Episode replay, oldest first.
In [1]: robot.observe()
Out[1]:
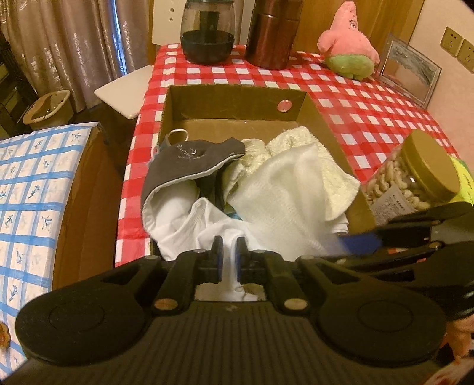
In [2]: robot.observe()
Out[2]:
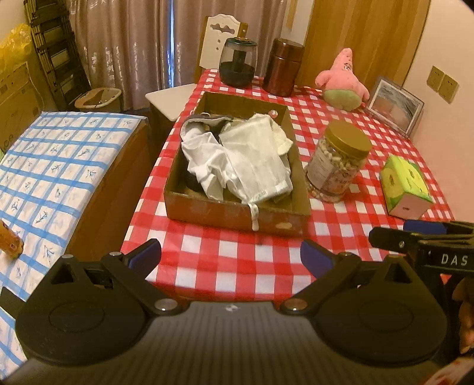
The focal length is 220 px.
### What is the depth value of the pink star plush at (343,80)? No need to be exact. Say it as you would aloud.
Twenty-four inches.

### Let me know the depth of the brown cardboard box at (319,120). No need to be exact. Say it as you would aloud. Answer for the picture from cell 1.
Eleven inches.

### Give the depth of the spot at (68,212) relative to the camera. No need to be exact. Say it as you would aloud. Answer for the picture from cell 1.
Twenty inches.

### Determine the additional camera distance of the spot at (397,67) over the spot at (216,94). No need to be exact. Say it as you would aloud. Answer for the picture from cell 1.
Seven inches.

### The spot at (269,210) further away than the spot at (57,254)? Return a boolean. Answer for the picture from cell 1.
False

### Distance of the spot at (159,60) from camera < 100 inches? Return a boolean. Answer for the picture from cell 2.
True

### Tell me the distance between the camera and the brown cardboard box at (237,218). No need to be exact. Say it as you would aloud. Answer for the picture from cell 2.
Twelve inches.

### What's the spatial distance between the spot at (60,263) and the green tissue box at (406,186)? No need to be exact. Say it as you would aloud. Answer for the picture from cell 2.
Twenty inches.

